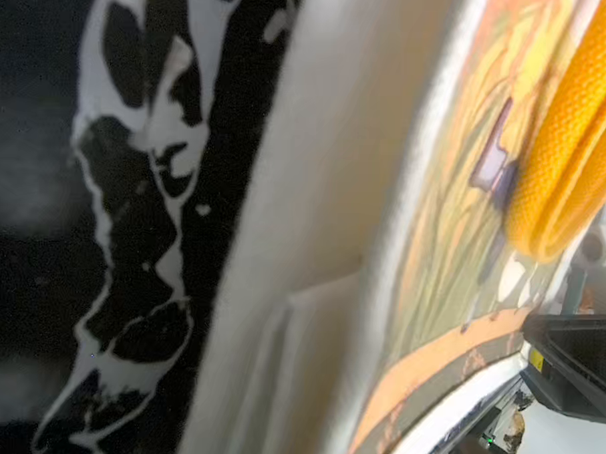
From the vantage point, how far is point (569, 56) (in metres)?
0.153

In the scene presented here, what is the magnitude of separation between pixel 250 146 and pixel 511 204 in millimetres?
132

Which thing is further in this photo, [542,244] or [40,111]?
[542,244]

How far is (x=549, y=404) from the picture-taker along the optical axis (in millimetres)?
356

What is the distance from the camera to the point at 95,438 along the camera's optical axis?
87mm

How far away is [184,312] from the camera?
92 mm

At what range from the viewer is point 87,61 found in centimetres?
6.0

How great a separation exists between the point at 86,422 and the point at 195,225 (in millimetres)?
39

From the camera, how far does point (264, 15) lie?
0.080m

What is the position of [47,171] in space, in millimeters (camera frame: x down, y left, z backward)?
(-7, 36, -62)

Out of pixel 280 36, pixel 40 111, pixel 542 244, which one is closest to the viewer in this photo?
pixel 40 111

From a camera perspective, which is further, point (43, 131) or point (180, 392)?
point (180, 392)

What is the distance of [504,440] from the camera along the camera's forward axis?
0.727 m

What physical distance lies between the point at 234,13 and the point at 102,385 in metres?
0.067

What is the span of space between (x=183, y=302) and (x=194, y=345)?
12mm

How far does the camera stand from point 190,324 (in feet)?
0.311

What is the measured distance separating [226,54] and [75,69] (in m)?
0.026

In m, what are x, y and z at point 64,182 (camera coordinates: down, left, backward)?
(-0.006, 0.034, -0.064)

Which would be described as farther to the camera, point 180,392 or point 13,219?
point 180,392

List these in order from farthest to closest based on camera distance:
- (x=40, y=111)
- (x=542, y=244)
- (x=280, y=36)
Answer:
(x=542, y=244), (x=280, y=36), (x=40, y=111)

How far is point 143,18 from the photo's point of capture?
0.064 meters

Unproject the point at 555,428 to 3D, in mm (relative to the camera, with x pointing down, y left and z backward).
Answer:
(291, -390, -706)
